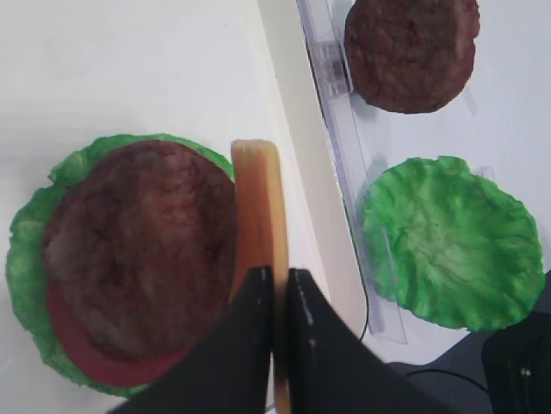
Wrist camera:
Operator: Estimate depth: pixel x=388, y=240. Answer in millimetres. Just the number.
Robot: 294
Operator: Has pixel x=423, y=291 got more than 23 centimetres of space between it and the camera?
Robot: yep
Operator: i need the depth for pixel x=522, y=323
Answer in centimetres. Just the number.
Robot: 38.9
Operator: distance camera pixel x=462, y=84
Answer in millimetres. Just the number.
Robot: 237
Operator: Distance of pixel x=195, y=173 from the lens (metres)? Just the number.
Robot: 0.187
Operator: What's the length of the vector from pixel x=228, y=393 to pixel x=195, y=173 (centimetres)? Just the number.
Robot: 13.3
